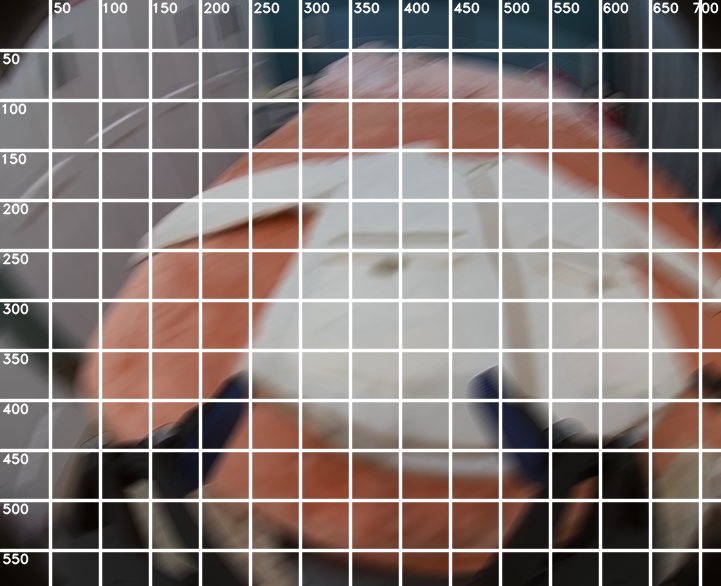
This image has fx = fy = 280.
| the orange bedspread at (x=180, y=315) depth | 11.8in |
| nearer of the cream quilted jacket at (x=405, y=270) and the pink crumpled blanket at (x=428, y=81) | The cream quilted jacket |
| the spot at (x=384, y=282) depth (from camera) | 11.0in |
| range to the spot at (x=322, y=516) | 6.5in |
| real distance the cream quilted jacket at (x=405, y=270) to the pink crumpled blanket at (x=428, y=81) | 50.0in |
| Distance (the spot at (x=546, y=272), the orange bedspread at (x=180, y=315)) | 17.8in |
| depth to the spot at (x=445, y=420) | 7.3in |
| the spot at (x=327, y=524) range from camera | 6.3in |
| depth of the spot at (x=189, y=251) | 15.3in |
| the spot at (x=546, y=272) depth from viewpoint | 10.8in |
